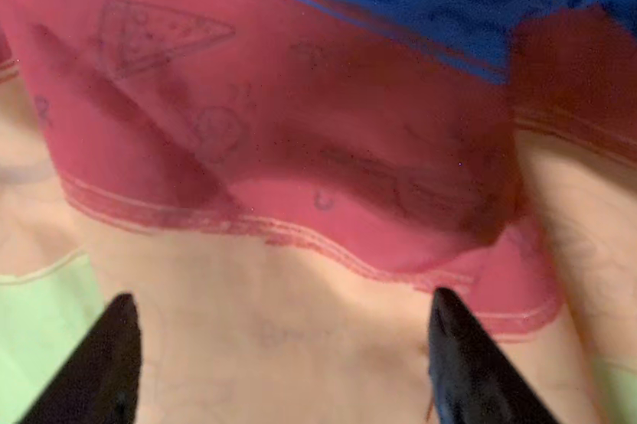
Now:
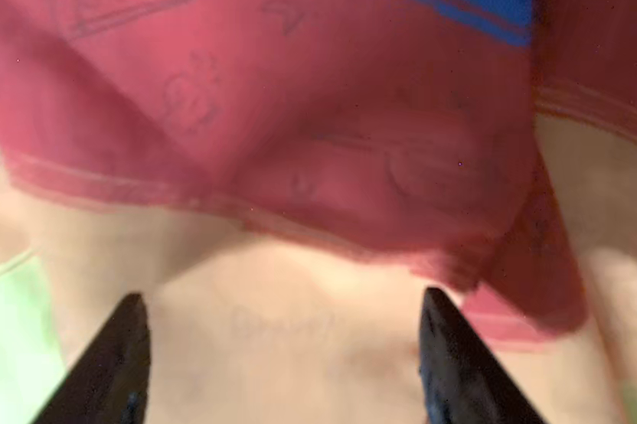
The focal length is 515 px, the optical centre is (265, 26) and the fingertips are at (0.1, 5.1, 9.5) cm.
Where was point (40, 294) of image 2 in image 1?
[83, 294]
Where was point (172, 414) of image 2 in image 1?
[206, 412]
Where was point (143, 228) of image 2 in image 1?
[179, 249]
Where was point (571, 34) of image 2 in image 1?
[545, 66]
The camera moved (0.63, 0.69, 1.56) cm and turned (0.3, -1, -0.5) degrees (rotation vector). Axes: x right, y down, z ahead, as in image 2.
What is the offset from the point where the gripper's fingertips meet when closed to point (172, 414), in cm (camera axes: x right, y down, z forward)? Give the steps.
In image 1: (206, 412)
Lens distortion: small
Corrected for the turn = (206, 412) rotated by (-0.3, 1, 0.5) degrees = (211, 415)
Disparity in x = 211 − 172 = 39 px
Pixels from centre = 211 − 265 = -54 px
Depth = (focal length × move right − pixels from centre × move ahead) ÷ disparity = (515 × 0.63 − (-54) × 1.56) ÷ 39 = (324.45 − (-84.24)) ÷ 39 = 408.69 ÷ 39 = 10.5 cm
Right of the camera ≈ -1.9 cm
Down from the camera ≈ 7.4 cm
From the fingertips = (right, down, depth) − fingertips = (-1.9, 7.4, 10.5) − (0.1, 5.1, 9.5) = (-2.0, 2.3, 1.0) cm
Is that point where the fingertips would close? no
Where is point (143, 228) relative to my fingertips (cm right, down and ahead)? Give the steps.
In image 1: (179, 249)
Lens distortion: small
Corrected for the turn = (179, 249) rotated by (-0.3, 1, 0.5) degrees = (186, 251)
Disparity in x = 186 − 143 = 43 px
Pixels from centre = 186 − 265 = -79 px
Depth = (focal length × move right − pixels from centre × move ahead) ÷ disparity = (515 × 0.63 − (-79) × 1.56) ÷ 43 = (324.45 − (-123.24)) ÷ 43 = 447.69 ÷ 43 = 10.4 cm
Right of the camera ≈ -2.5 cm
Down from the camera ≈ 3.8 cm
From the fingertips = (right, down, depth) − fingertips = (-2.5, 3.8, 10.4) − (0.1, 5.1, 9.5) = (-2.6, -1.3, 0.9) cm
Is that point where the fingertips would close? maybe
